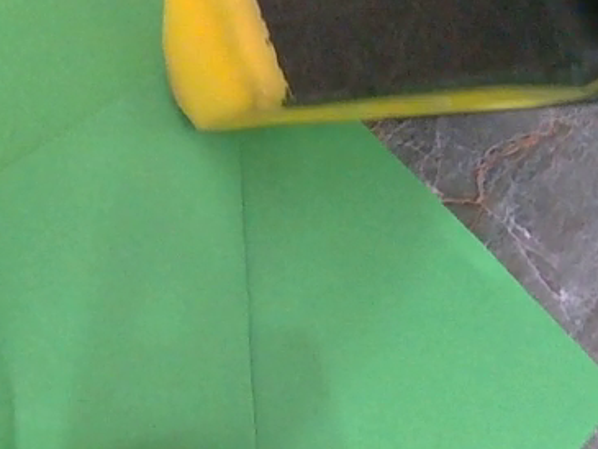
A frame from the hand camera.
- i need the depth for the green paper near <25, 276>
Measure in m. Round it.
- 0.09 m
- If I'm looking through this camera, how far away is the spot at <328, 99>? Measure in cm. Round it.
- 8 cm
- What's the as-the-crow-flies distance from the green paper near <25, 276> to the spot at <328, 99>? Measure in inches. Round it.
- 2 in
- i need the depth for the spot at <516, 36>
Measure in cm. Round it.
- 7 cm
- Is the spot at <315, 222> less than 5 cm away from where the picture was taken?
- No
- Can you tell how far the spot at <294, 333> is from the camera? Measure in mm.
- 107 mm
